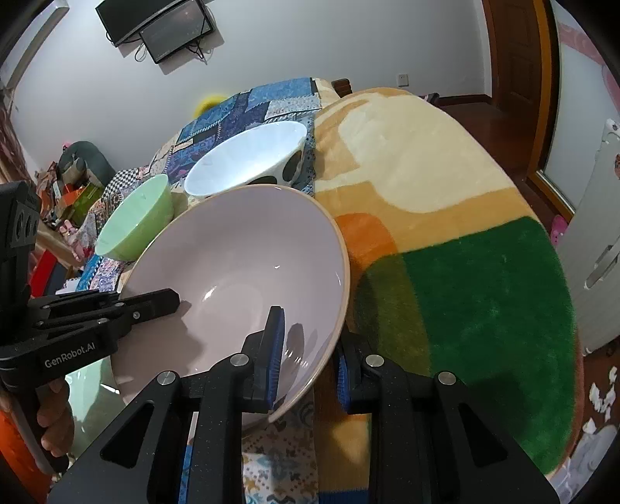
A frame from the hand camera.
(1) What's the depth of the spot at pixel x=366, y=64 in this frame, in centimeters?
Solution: approximately 114.3 cm
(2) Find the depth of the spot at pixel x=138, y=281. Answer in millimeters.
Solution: approximately 158 mm
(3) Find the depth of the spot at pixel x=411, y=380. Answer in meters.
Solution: approximately 0.069 m
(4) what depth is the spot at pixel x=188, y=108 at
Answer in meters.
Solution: approximately 1.191 m
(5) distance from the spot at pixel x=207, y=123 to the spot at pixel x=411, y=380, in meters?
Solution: approximately 0.865 m
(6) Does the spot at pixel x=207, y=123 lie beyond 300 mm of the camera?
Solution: yes
